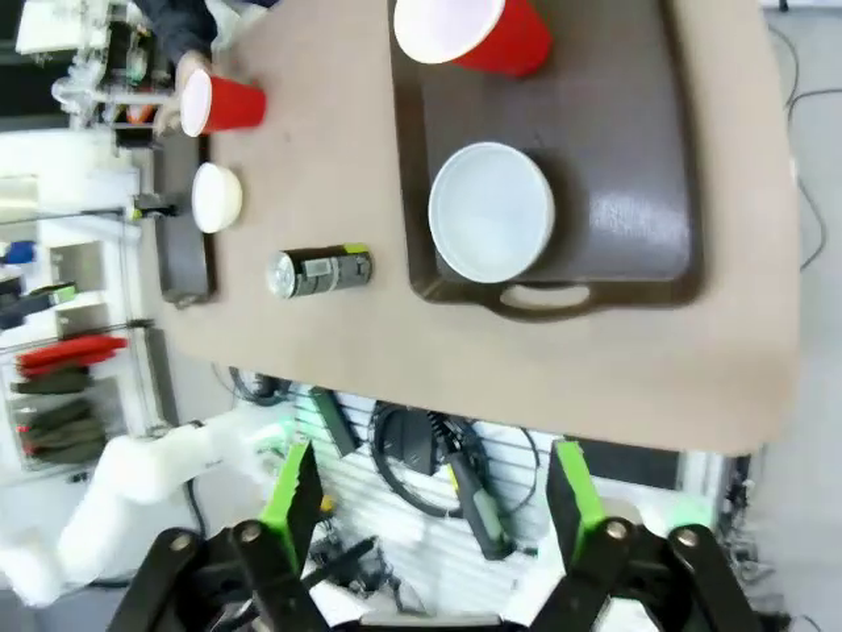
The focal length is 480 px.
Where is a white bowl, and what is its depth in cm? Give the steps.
Position in the image: (492, 207)
Edges: (492, 142), (492, 282)
Span in pixels = 282 - 142 = 140 px
Physical span: about 11.5 cm
Distance = focal length * physical span / span in pixels = 480 * 11.5 / 140 = 39.4 cm
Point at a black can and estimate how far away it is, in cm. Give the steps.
Position in the image: (313, 270)
Edges: (317, 249), (323, 292)
Span in pixels = sqrt((323 - 317)^2 + (292 - 249)^2) = 43 px
Physical span: about 4.6 cm
Distance = focal length * physical span / span in pixels = 480 * 4.6 / 43 = 51.3 cm
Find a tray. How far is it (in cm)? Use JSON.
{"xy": [600, 119], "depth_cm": 34.8}
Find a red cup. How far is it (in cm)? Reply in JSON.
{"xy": [217, 104], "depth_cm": 56.3}
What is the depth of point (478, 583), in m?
0.73
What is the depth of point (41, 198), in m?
2.95
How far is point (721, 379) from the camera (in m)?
0.33
